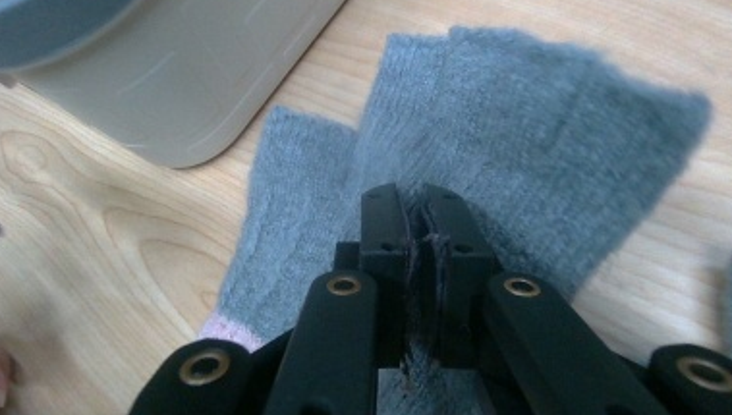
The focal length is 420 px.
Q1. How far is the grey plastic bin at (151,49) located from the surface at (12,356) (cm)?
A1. 13.5 cm

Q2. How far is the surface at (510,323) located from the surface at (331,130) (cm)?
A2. 12.0 cm

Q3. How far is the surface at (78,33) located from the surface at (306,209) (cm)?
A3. 8.2 cm

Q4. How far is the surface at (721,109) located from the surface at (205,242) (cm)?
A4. 19.0 cm

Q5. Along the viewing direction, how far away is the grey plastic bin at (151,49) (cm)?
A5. 12.7 cm

